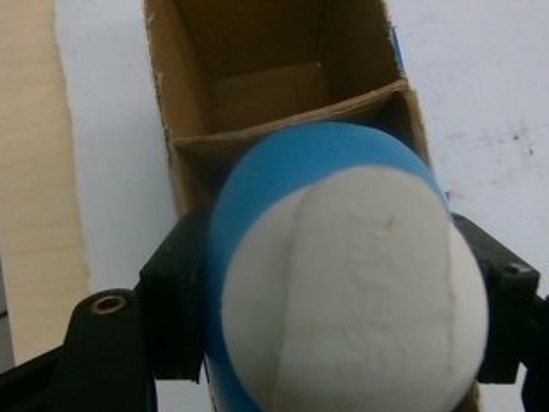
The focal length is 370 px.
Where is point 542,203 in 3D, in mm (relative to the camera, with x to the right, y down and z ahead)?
(222, -2, 300)

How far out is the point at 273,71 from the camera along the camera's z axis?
312mm

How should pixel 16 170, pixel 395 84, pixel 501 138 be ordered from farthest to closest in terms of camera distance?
pixel 16 170 > pixel 501 138 > pixel 395 84

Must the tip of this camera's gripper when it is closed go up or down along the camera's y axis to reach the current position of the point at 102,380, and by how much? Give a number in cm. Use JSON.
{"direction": "down", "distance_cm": 1.7}

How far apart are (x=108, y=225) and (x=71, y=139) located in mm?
85

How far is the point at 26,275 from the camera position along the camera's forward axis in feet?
1.046

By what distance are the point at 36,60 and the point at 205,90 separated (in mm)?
179

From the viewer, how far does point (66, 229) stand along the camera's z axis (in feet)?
1.048

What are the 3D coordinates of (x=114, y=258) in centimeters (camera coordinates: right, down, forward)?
(-13.1, 4.3, 30.8)

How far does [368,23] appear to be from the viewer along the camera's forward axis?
17.1cm

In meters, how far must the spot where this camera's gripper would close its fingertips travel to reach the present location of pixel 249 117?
0.214

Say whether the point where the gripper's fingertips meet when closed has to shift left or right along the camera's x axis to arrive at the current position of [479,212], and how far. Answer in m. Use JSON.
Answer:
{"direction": "right", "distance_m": 0.156}

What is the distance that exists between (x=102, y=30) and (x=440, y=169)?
0.312m

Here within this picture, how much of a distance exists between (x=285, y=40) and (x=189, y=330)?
0.247 metres

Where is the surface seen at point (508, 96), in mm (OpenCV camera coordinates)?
(199, -92, 309)

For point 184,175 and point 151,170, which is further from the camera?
point 151,170

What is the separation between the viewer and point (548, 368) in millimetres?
64

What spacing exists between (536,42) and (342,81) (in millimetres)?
193

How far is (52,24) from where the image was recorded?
0.335 m

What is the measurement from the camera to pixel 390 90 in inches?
5.53

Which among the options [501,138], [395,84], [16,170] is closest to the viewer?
[395,84]

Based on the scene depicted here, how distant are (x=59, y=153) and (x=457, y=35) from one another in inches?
14.12

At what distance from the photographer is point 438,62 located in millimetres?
314

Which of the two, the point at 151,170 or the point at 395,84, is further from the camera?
the point at 151,170

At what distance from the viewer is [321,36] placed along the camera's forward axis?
275 millimetres

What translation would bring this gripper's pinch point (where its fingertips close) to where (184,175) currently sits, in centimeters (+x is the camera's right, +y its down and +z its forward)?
(-4.8, -1.9, 3.4)

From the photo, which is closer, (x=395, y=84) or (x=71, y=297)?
(x=395, y=84)
